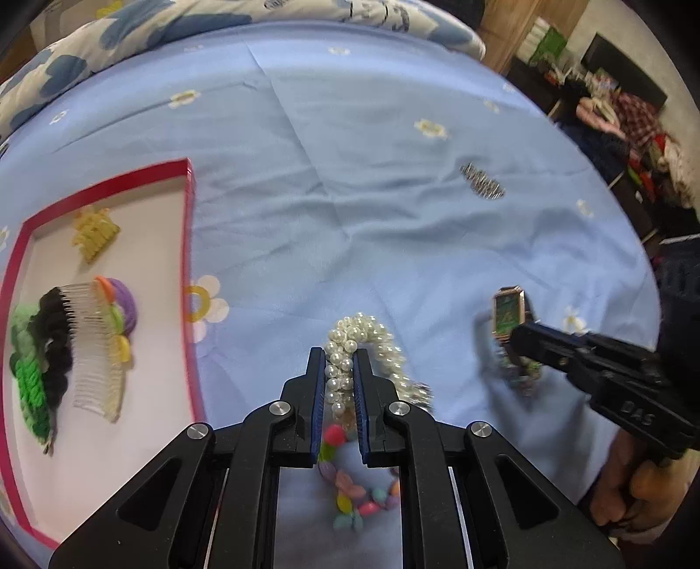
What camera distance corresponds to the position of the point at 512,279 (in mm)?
202

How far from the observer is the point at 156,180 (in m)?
0.176

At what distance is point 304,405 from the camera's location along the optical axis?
84mm

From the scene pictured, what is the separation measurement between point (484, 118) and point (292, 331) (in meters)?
0.489

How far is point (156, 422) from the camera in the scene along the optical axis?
113 mm

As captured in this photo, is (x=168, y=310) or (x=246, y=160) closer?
(x=168, y=310)

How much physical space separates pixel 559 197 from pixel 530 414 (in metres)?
0.353

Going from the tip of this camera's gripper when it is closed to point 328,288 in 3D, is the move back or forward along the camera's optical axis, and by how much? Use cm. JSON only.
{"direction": "forward", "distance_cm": 4.0}

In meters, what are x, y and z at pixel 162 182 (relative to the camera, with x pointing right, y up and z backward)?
(-0.146, 0.089, -0.179)

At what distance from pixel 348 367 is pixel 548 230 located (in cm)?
30.0

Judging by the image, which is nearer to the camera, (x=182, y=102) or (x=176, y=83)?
(x=182, y=102)

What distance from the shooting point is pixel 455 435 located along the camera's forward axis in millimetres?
71

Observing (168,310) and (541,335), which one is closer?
(541,335)

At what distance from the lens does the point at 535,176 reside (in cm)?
31.1

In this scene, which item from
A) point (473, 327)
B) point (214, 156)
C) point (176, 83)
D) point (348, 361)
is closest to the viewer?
point (348, 361)

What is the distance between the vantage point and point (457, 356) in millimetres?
163

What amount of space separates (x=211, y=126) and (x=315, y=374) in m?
0.269

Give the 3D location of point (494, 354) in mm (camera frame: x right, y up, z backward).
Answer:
(113, -48, -168)

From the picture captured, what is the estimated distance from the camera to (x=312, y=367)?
0.350ft

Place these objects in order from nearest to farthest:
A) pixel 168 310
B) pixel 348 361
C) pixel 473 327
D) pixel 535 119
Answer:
pixel 348 361, pixel 168 310, pixel 473 327, pixel 535 119

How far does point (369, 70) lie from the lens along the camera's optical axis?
1.166ft

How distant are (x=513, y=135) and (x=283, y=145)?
1.434 ft

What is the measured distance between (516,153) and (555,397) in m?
0.373

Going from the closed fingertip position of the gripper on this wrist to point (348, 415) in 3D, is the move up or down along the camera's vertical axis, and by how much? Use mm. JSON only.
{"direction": "down", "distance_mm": 23}

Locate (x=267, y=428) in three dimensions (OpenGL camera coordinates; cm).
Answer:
(-2.0, -4.1, -7.0)

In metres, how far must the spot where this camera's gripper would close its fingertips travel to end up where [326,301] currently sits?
0.045

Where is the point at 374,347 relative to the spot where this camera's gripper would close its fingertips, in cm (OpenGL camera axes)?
(1.9, 0.5, -0.1)
